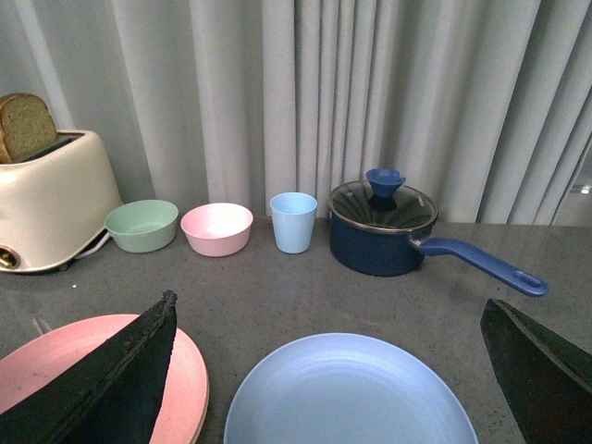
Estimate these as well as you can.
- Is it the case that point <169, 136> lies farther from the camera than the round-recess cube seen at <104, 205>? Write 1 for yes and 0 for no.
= Not found
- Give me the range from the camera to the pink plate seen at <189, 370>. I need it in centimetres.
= 37.4
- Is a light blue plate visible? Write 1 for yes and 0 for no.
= 1
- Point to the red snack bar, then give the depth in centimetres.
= Not in the image
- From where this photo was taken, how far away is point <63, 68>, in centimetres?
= 59.5
